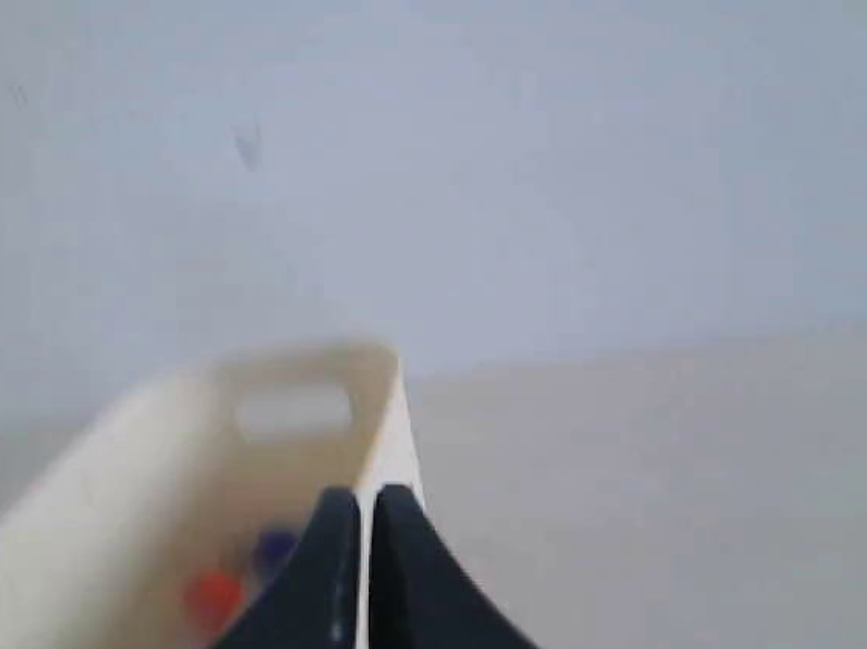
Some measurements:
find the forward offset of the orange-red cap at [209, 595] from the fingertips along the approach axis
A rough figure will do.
Looks like 29cm.
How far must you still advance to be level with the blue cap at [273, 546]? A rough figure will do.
About 33cm along the axis.
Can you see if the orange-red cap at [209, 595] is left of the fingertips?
yes
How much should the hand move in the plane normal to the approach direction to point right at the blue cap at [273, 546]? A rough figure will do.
The gripper should go 6cm left and 23cm down.
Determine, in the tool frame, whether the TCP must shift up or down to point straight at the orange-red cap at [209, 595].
It's down.
